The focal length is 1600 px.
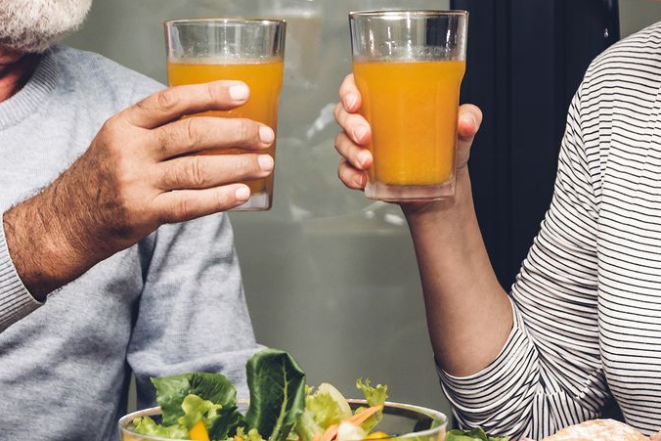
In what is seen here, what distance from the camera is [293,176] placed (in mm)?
2726

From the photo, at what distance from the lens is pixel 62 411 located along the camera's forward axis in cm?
202

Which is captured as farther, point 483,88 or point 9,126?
point 483,88

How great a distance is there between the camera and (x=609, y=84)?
7.03 ft

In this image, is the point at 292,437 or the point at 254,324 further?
the point at 254,324

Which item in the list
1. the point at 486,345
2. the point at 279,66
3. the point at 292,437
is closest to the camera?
the point at 292,437

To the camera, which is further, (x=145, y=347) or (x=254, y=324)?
(x=254, y=324)

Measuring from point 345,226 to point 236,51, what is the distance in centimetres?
130

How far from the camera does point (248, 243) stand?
2.74 metres

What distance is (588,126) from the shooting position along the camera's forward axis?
2133mm

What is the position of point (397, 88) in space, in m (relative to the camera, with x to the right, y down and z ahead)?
(0.06, -0.13, 1.53)

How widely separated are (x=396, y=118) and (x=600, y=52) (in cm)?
115

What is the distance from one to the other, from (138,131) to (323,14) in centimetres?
124

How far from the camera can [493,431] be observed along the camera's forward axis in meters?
1.99

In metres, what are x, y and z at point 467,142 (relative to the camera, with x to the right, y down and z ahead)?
(0.16, -0.09, 1.84)

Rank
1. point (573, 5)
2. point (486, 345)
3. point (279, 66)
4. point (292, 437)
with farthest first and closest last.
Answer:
point (573, 5) > point (486, 345) > point (279, 66) > point (292, 437)

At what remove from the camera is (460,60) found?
5.05ft

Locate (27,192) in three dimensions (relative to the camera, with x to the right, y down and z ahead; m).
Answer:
(-0.39, -0.04, 2.05)

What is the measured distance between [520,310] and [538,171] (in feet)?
1.86

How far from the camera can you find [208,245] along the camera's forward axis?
2.15 metres

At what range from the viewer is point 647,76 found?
2113 mm

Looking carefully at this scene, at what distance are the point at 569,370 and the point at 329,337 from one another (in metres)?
0.72

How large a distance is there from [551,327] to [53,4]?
31.0 inches
